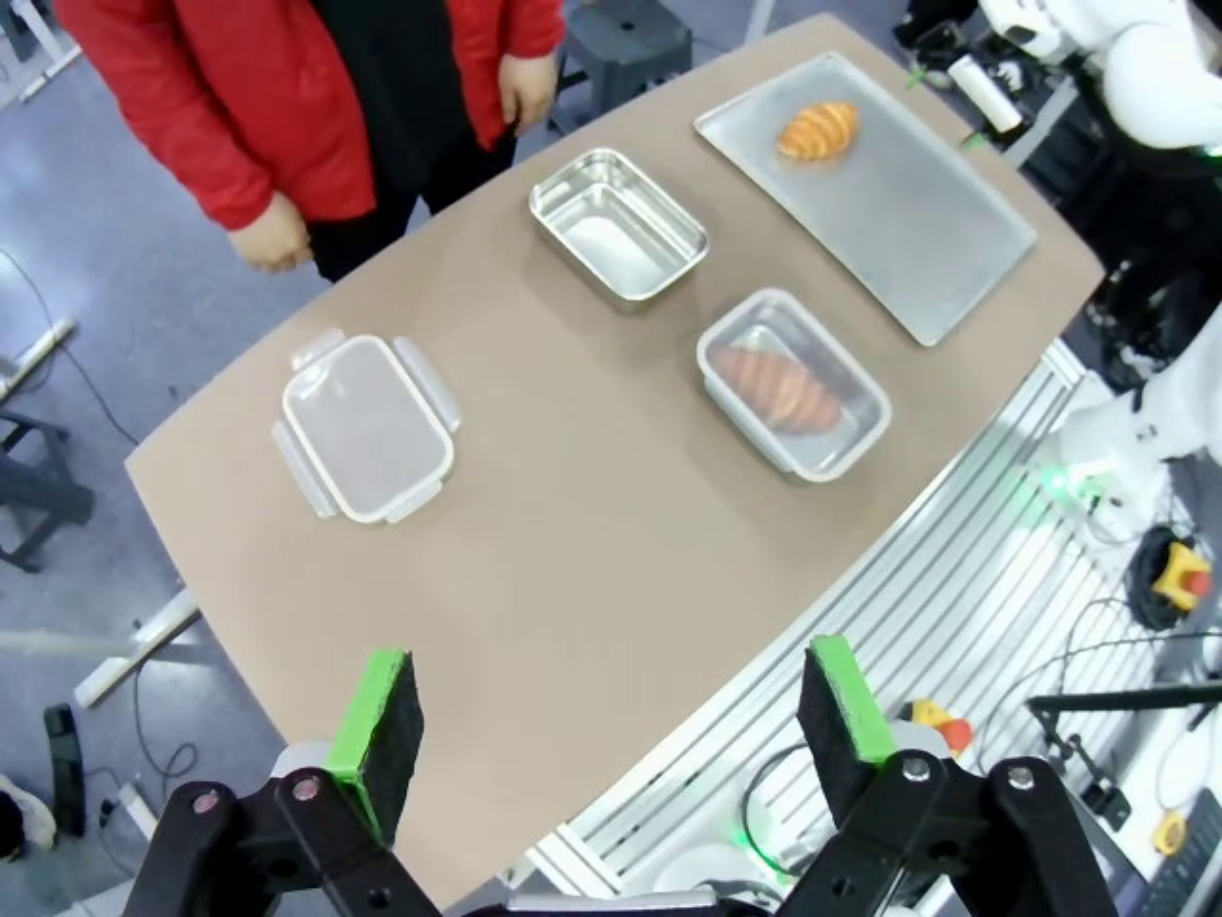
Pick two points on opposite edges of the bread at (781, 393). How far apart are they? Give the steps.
Actual size ≈ 14.0 cm
Opposite edges: (726, 345), (826, 431)
Size in pixels = sqrt((826 - 726)^2 + (431 - 345)^2) = 132 px
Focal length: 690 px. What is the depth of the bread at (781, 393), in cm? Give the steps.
Depth = focal length * actual size / size in pixels = 690 * 14.0 / 132 = 73.2 cm
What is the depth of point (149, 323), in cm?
160.5
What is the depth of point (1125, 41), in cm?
39.5
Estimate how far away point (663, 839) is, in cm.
71.9
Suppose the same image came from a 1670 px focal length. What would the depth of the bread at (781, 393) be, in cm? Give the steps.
Depth = focal length * actual size / size in pixels = 1670 * 14.0 / 132 = 177.1 cm
